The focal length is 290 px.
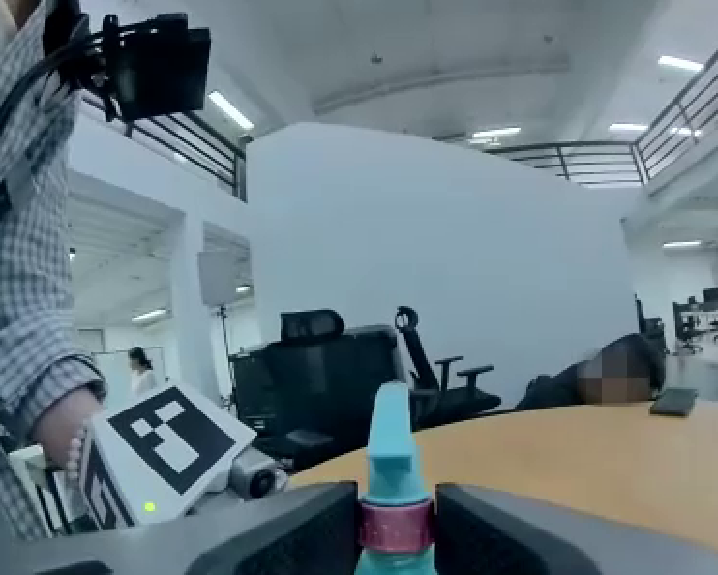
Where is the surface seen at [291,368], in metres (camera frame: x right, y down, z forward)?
(-0.375, 0.432, 1.537)

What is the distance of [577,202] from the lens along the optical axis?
2588 millimetres

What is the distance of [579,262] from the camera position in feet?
8.05

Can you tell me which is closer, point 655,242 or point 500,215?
point 500,215

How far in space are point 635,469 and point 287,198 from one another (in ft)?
11.38

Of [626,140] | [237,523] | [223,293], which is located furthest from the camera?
[626,140]

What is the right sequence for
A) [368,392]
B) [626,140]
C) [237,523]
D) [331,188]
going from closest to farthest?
[237,523] → [368,392] → [331,188] → [626,140]

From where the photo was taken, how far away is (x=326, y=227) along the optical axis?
119.98 inches

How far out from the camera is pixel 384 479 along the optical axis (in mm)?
89

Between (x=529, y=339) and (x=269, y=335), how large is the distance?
256.0 centimetres

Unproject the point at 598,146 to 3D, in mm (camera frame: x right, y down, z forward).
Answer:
(3915, -2600, 3913)

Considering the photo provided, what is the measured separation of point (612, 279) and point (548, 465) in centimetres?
306.8

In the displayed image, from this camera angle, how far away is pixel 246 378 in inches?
97.93

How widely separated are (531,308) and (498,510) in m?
2.85

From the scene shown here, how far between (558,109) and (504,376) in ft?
14.21

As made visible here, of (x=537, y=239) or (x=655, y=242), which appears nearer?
(x=537, y=239)

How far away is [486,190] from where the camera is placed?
2784 mm

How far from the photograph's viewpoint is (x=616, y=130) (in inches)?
146.91

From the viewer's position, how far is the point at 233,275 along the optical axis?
8.335ft

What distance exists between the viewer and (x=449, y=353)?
2.50 metres

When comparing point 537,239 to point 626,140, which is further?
point 626,140

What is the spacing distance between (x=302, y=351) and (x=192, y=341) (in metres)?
1.77

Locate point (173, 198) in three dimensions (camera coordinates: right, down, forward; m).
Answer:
(-1.954, -0.991, 2.892)
